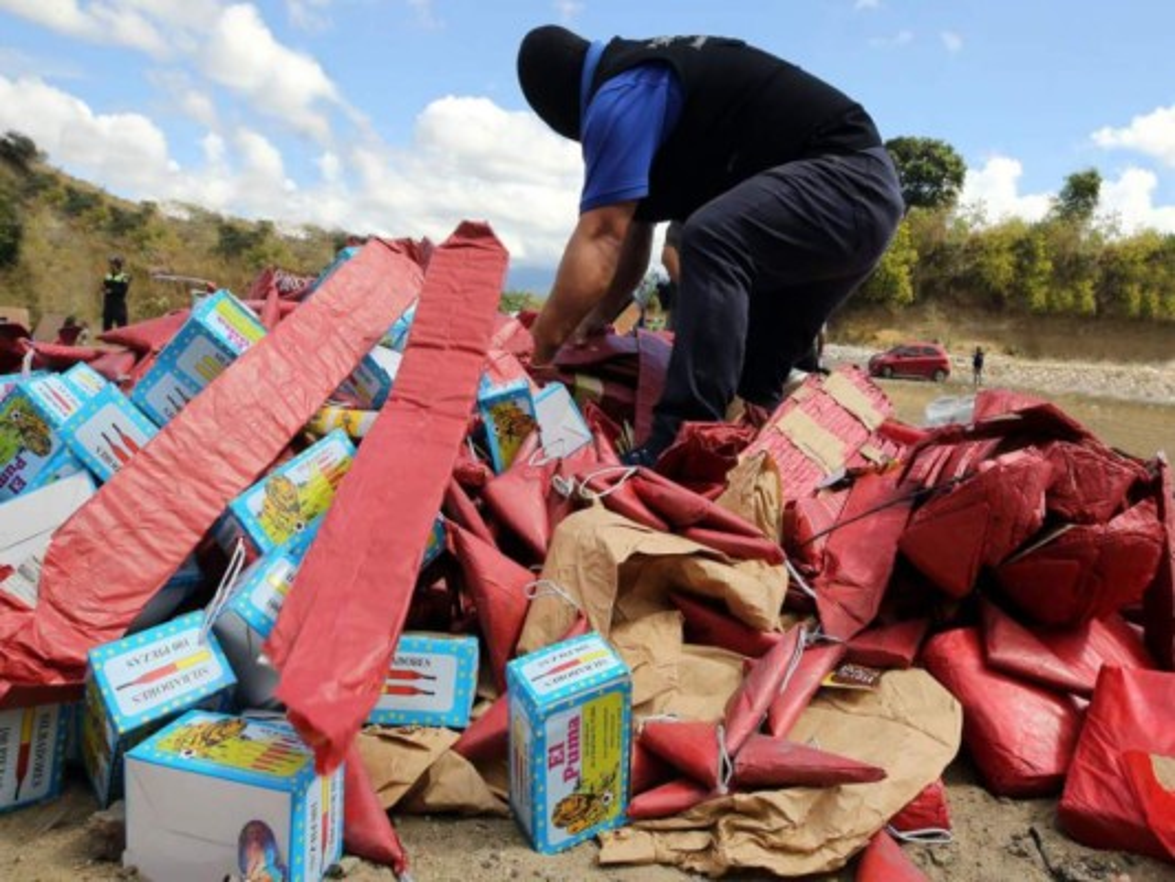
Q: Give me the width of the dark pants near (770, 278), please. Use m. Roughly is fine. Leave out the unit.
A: 0.4
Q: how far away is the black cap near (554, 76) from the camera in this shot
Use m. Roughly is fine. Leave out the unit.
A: 2.6
